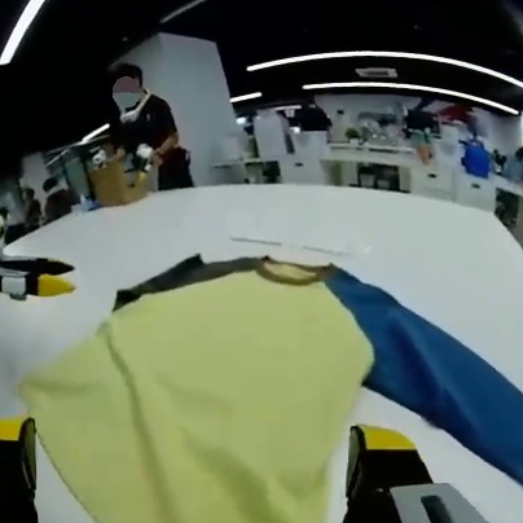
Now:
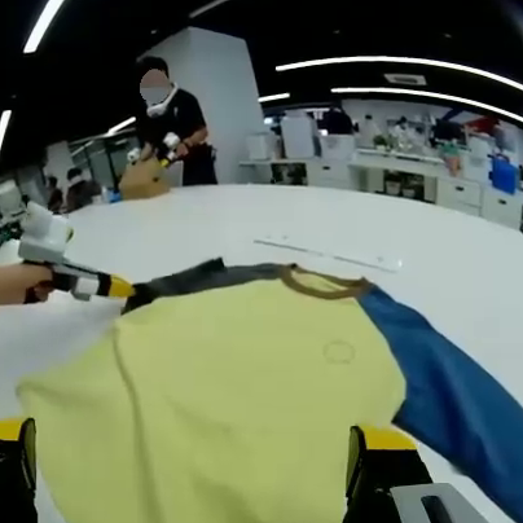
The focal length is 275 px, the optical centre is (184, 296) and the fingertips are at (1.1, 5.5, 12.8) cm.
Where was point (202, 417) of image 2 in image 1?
[195, 394]
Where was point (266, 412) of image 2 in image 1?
[251, 384]
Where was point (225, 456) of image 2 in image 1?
[220, 427]
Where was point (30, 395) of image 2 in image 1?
[32, 390]
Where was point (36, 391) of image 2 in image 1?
[38, 386]
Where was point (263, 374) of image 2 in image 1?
[244, 352]
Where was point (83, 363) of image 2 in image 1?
[79, 358]
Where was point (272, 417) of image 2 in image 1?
[257, 388]
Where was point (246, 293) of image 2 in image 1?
[224, 285]
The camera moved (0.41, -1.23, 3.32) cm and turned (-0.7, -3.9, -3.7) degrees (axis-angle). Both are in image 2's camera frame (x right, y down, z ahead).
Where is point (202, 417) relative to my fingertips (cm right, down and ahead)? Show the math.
Match in image 1: (195, 394)
Lens distortion: too large to triangulate
Depth ≈ 20.7 cm
Right of the camera ≈ 1.4 cm
Down from the camera ≈ 9.8 cm
From the fingertips = (right, down, depth) − fingertips = (1.4, 9.8, 20.7) − (1.1, 5.5, 12.8) = (0.3, 4.3, 7.9) cm
Would closing now pinch that exact spot? no
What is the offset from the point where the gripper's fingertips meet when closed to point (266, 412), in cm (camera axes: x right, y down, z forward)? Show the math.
Match in image 1: (251, 384)
Lens distortion: too large to triangulate
Depth ≈ 19.4 cm
Right of the camera ≈ 6.3 cm
Down from the camera ≈ 9.0 cm
From the fingertips = (right, down, depth) − fingertips = (6.3, 9.0, 19.4) − (1.1, 5.5, 12.8) = (5.2, 3.5, 6.6) cm
Would closing now pinch that exact spot? no
